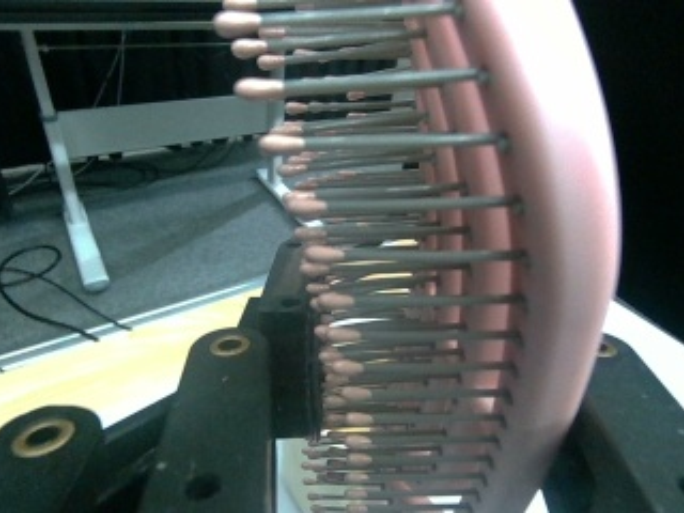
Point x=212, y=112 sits 164cm from the camera.
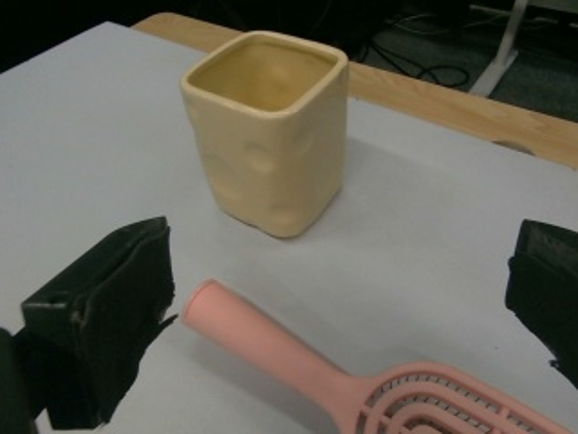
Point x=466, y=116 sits 40cm from the camera.
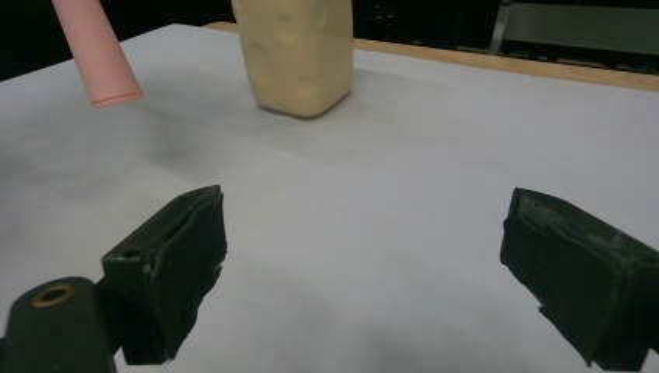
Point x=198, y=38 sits 53cm from the camera.
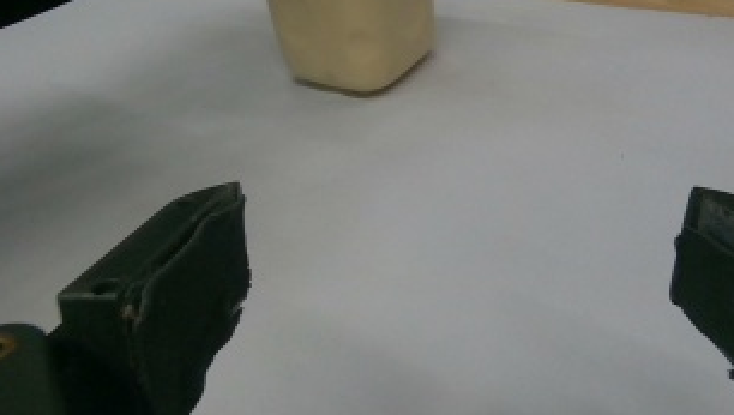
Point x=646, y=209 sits 21cm from the camera.
